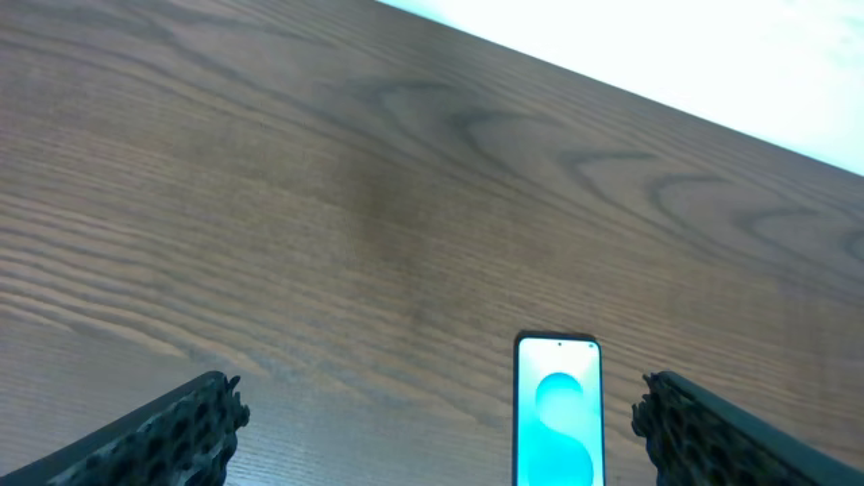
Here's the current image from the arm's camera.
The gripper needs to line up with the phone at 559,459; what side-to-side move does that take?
right 9.9cm

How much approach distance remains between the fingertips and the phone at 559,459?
16.3cm

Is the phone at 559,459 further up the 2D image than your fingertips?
no

